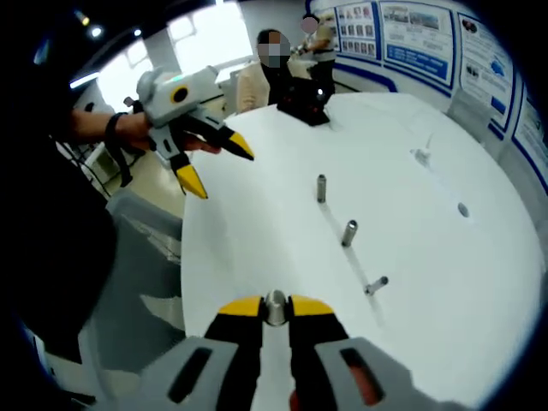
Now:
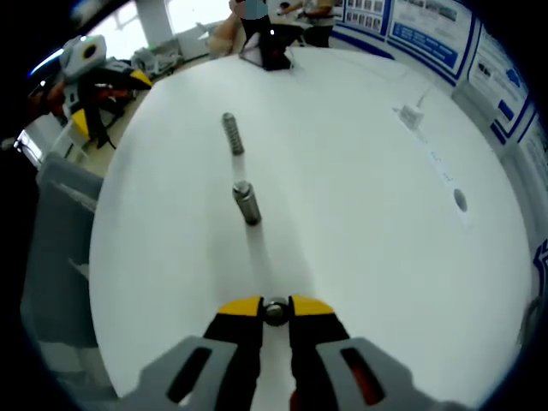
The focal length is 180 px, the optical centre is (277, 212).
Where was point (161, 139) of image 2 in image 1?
[245, 187]
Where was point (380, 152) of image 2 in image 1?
[407, 189]
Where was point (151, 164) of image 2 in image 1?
[245, 208]
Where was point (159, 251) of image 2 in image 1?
[279, 272]
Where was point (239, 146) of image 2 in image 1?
[323, 196]
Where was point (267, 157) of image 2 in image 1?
[342, 202]
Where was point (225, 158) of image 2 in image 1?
[313, 204]
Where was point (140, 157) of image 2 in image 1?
[228, 201]
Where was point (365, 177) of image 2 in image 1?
[401, 208]
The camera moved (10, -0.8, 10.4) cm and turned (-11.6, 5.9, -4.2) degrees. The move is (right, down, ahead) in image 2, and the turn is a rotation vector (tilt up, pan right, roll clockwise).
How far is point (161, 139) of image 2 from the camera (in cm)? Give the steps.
Same point in image 1: (245, 187)
Lens distortion: too large to triangulate
Depth ≈ 24.2 cm
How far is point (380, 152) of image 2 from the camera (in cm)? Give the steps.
Same point in image 1: (407, 189)
Lens distortion: too large to triangulate
Depth ≈ 20.7 cm
